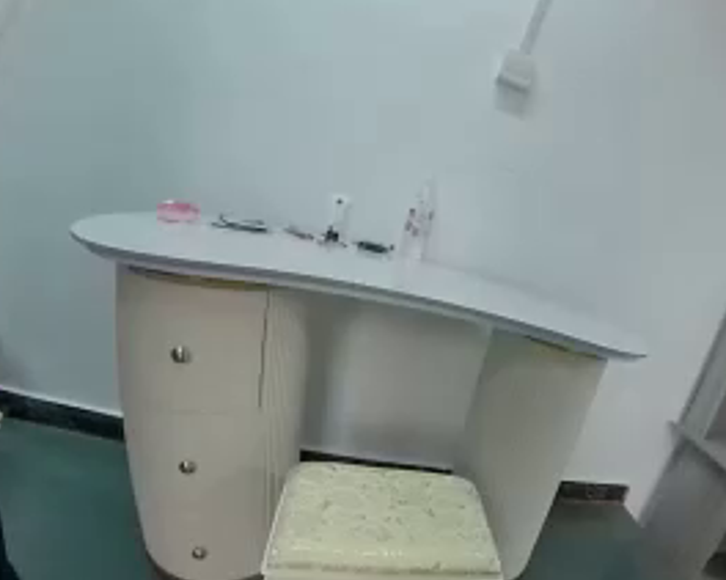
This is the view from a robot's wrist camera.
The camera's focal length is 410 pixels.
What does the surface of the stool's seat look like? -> Pale yellow-cream with darker speckles
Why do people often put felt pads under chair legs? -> To avoid scratching the floor
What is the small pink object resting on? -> The left end of the tabletop
is the stool at (386,526) further away than 100 cm from cam -> no
So how far away from us is pixel (521,273) in this picture? A rough figure will do. -> 114 cm
What's the spatial distance between the stool at (386,526) and pixel (452,419)? A rough figure will do. -> 71 cm
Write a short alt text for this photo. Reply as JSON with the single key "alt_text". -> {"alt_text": "A cream dressing table with a curved top and small items on it, against a pale wall, with a stool in front."}
